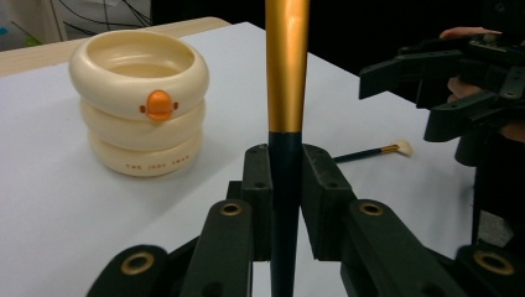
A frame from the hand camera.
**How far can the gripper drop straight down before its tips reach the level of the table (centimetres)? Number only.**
12.8

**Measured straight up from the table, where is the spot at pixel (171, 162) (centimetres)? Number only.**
2.3

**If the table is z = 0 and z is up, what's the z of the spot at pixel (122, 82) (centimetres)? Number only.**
9.7

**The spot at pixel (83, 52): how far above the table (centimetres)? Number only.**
9.9

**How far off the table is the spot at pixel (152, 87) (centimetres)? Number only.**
9.7

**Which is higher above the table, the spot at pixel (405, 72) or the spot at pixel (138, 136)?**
spot at pixel (405, 72)

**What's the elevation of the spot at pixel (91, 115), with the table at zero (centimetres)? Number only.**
6.0

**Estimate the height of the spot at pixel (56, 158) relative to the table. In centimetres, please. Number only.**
0.0

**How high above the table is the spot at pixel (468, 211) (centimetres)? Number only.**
0.0

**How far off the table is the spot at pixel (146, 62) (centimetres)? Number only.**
7.4

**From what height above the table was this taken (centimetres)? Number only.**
20.6

